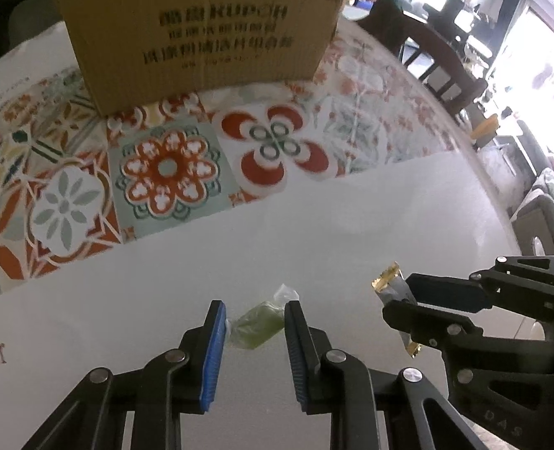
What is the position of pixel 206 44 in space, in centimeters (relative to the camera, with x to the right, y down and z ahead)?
(-5.3, -14.7, 16.5)

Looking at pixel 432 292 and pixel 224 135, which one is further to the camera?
pixel 224 135

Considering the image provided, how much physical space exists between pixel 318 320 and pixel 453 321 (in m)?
0.087

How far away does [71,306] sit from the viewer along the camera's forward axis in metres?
0.123

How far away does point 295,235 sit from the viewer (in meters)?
0.178

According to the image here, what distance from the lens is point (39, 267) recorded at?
12.4 centimetres

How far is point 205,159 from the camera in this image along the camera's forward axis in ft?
0.609

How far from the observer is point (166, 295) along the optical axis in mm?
143

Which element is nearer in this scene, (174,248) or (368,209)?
(174,248)

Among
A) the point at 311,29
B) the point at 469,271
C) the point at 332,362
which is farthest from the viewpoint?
the point at 469,271

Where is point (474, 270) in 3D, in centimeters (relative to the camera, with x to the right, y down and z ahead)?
(21.2, 4.3, 21.2)

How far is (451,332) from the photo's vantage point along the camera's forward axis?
9.0 centimetres

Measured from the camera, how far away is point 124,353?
0.122 metres

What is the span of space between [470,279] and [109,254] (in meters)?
0.226

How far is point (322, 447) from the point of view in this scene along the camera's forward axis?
0.123 meters

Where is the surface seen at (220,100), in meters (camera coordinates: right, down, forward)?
(-0.049, -0.115, 0.214)

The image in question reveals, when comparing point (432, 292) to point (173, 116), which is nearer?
point (432, 292)

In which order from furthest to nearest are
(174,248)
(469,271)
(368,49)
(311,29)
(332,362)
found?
(368,49)
(469,271)
(311,29)
(174,248)
(332,362)

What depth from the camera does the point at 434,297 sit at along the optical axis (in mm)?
129

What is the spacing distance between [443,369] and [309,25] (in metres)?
0.323

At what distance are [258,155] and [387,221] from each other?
11.8 centimetres

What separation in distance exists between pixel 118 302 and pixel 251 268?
89mm

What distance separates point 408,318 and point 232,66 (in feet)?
0.770
